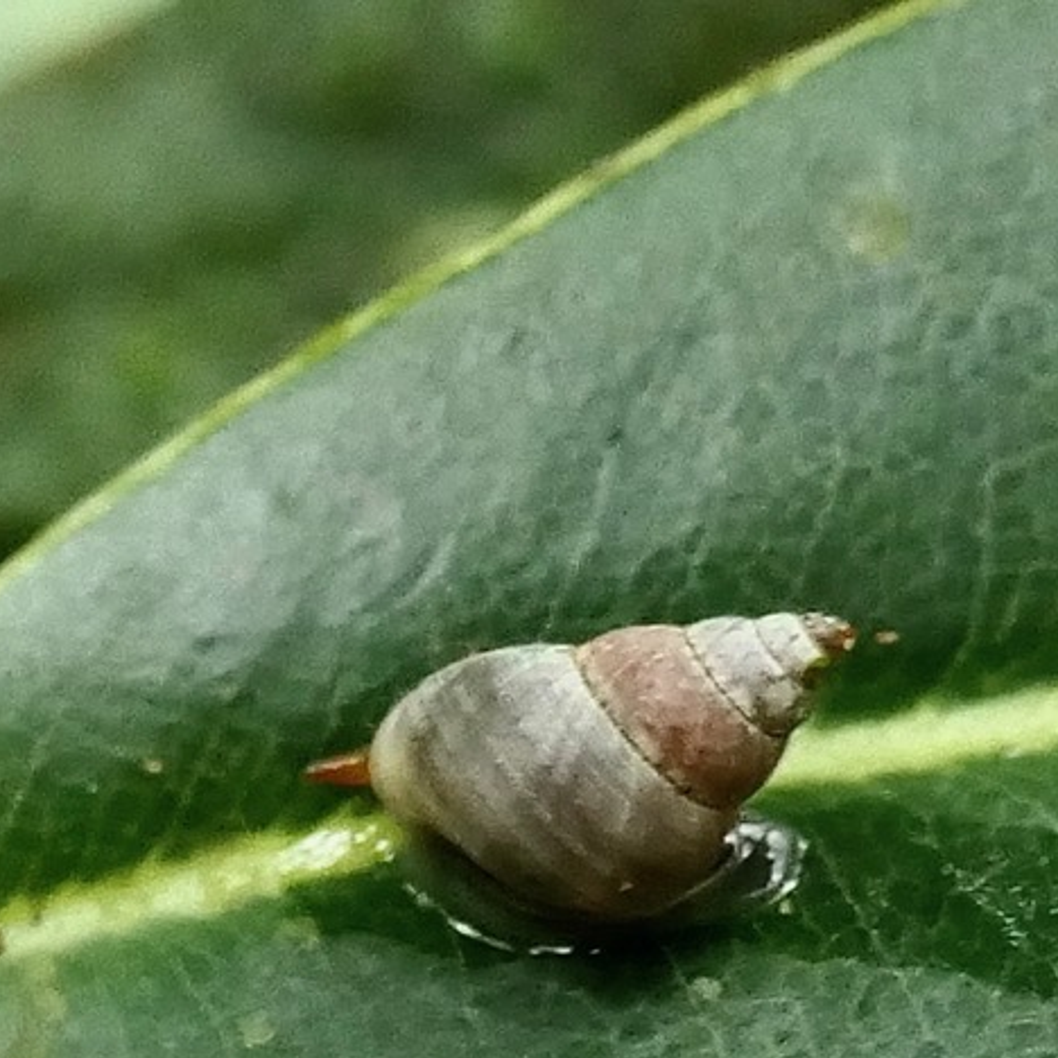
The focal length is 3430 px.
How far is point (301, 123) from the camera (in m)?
0.10
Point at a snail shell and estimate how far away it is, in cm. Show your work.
Position in the image: (604, 762)
Opposite edges: (319, 778), (805, 715)
Span in pixels = sqrt((805 - 319)**2 + (778 - 715)**2) = 490 px
Real span ~ 1.1 cm
Depth = focal length * real span / span in pixels = 3430 * 1.1 / 490 = 7.7 cm
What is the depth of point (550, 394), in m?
0.08
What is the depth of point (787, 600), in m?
0.08
